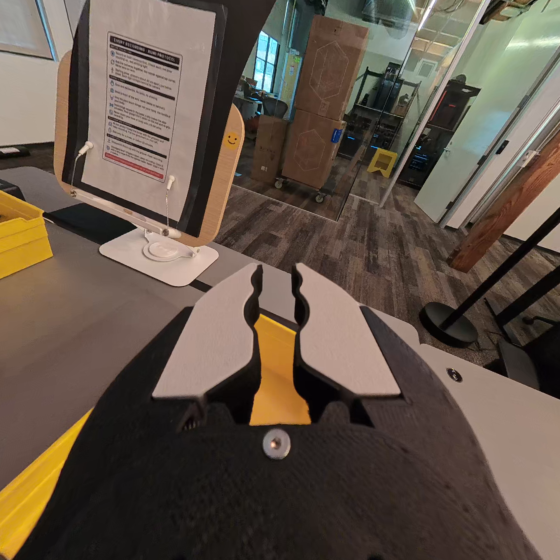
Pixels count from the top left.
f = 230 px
### Need depth of the surface at (143, 24) from the camera.
It's 13.1 inches away.

### Need depth of the surface at (326, 338) from the camera.
It's 3.2 inches away.

### Need depth of the surface at (147, 288) from the camera.
It's 18.8 inches away.

### Need depth of the surface at (71, 254) from the camera.
It's 19.6 inches away.

